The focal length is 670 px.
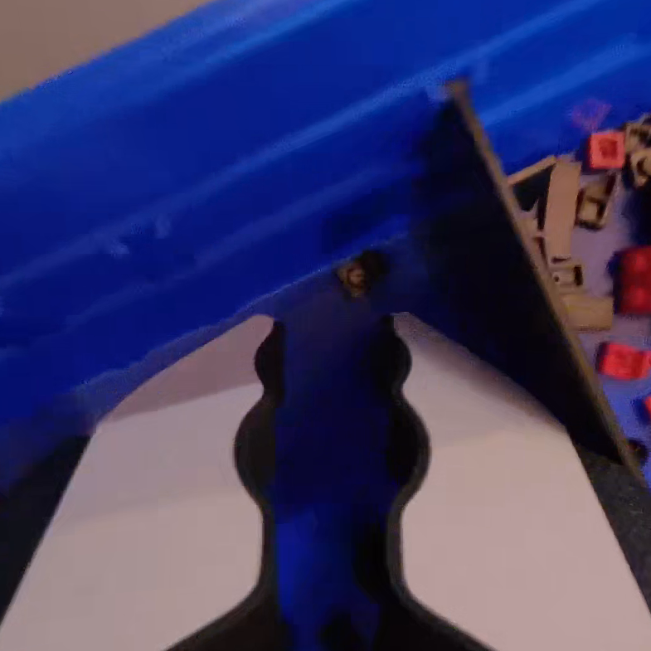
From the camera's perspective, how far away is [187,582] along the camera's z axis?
0.07 m

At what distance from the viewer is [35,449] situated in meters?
0.15

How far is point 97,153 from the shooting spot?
70 mm

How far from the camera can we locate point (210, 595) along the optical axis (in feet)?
0.23

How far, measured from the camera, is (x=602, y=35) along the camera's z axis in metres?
0.10

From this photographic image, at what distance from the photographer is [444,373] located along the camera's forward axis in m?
0.11

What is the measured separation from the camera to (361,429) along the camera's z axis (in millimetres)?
159

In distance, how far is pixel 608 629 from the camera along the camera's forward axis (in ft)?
0.22
